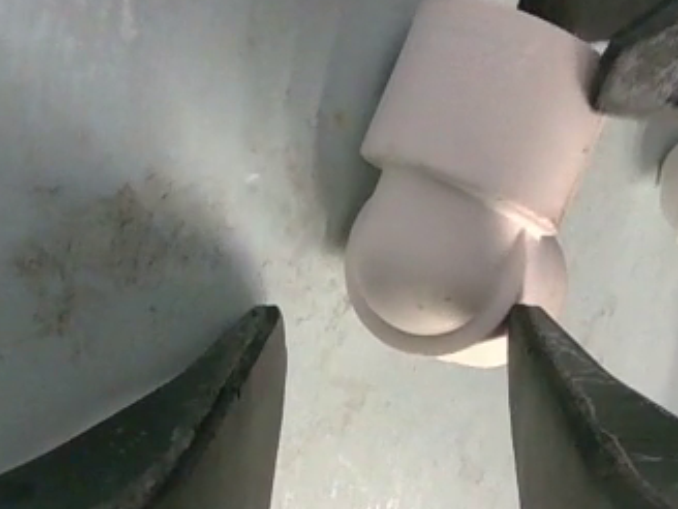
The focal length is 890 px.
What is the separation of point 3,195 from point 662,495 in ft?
0.263

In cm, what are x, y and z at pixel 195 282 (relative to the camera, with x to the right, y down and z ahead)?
(-2.2, 0.4, 13.9)

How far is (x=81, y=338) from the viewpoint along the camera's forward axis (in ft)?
0.410

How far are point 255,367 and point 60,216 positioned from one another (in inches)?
1.38

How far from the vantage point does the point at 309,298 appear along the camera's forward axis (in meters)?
0.164

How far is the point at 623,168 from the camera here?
0.903ft

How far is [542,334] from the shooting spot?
5.22 inches

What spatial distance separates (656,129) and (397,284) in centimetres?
18.1

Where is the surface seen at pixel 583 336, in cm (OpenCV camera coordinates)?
(8.3, 2.8, 29.7)

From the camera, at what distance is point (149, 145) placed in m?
0.123

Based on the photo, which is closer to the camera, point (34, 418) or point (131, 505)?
point (131, 505)

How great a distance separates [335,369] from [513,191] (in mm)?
58

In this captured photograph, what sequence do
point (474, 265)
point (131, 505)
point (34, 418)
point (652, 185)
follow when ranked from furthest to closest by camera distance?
point (652, 185) > point (474, 265) > point (34, 418) > point (131, 505)

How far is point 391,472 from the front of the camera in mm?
212

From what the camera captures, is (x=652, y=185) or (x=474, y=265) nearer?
(x=474, y=265)

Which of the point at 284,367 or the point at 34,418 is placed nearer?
the point at 34,418

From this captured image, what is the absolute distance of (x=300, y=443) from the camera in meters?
0.177

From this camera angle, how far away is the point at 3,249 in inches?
4.36

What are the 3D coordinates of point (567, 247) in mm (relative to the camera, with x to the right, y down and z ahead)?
(68, -2, 259)

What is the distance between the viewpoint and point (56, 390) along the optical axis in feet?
0.408

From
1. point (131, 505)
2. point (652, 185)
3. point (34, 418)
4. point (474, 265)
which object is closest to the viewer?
point (131, 505)

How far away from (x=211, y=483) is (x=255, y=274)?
1.84 inches

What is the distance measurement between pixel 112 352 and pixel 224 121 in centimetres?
3.7
